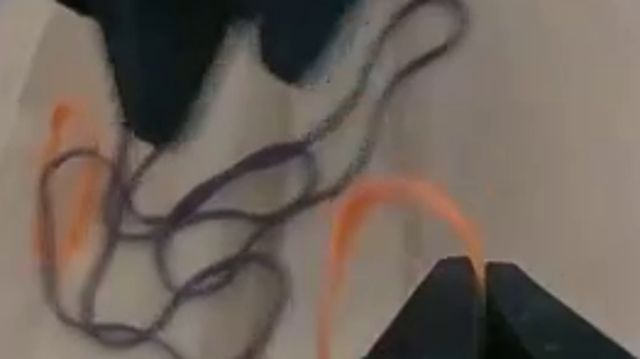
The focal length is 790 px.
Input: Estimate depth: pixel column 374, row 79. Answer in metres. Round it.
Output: Around 0.28 m.
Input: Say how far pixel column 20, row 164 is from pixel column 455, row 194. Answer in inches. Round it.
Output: Straight line: 8 in.
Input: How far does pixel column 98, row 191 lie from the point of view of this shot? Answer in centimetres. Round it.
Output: Depth: 31 cm.
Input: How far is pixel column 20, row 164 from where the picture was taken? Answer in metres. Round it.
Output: The camera is 0.34 m from pixel column 20, row 164.
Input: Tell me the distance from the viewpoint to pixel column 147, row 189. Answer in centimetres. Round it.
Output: It's roughly 30 cm from the lens.
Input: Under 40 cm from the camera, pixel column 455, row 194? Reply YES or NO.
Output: YES.
